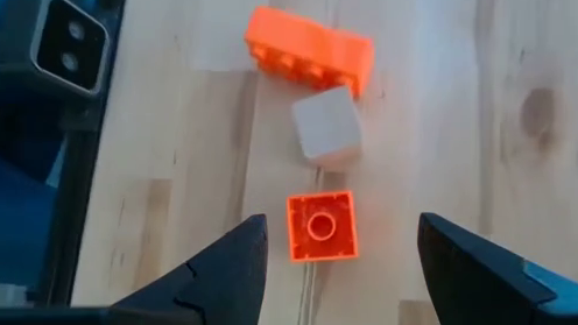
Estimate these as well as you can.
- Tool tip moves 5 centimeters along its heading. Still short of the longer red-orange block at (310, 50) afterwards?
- Yep
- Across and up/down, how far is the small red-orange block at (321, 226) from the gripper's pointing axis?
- Left 0.5 centimeters; down 3.6 centimeters
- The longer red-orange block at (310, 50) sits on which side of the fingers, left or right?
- Left
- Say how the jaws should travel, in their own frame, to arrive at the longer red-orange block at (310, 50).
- Left 1.1 centimeters; up 4.3 centimeters; forward 9.8 centimeters
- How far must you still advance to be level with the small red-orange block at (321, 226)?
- 6.5 centimeters
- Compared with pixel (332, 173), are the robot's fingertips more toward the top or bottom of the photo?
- Bottom
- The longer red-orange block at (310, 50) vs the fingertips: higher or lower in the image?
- Higher
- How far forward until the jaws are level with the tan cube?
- 8.0 centimeters
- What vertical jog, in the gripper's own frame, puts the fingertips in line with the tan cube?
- Up 0.8 centimeters
